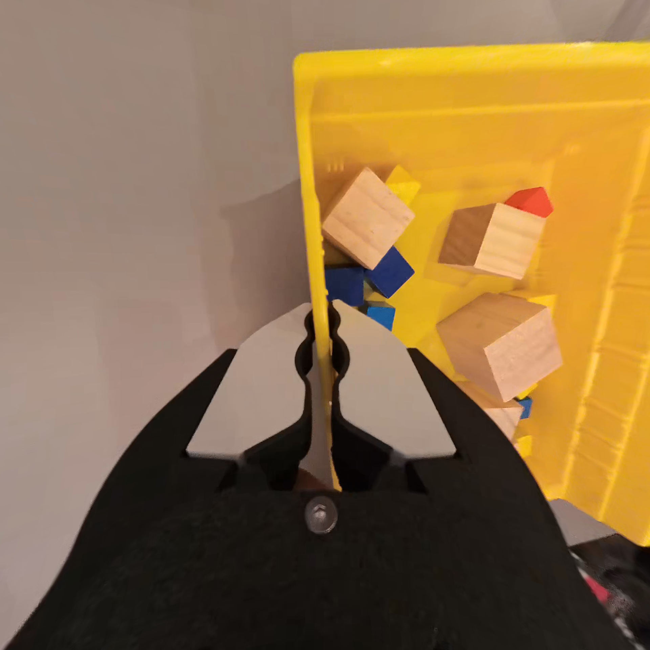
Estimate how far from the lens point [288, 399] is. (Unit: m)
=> Around 0.076 m.
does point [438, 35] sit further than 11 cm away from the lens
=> yep
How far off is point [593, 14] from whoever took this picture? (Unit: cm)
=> Approximately 17.5 cm.
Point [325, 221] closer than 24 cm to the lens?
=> yep
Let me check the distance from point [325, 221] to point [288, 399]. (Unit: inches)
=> Somewhere around 4.0 in.
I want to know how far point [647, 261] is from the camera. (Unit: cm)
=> Maybe 16.1 cm.
